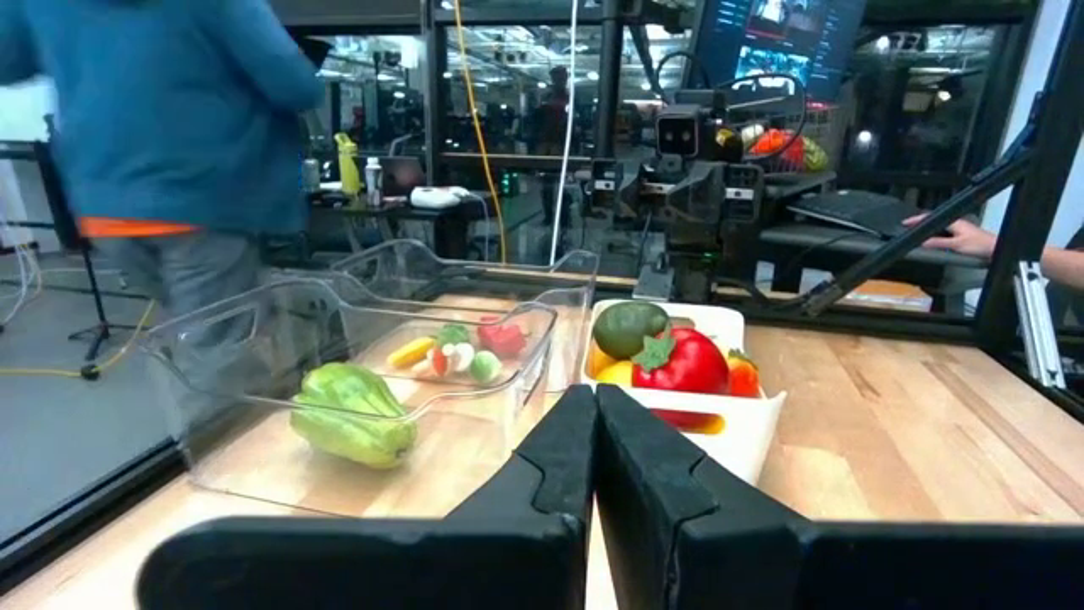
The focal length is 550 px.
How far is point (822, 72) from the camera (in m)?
1.30
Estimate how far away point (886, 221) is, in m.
1.04
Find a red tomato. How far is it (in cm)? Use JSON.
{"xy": [680, 365], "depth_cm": 36.4}
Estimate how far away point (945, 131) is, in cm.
296.5
